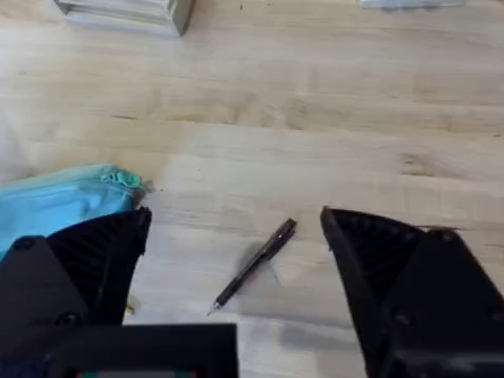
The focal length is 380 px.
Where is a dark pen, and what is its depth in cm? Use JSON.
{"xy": [285, 231], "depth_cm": 44.6}
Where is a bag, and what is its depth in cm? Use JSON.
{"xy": [33, 206], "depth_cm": 43.1}
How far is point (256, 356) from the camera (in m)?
0.429
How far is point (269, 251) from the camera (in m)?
0.446
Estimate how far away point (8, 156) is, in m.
0.526
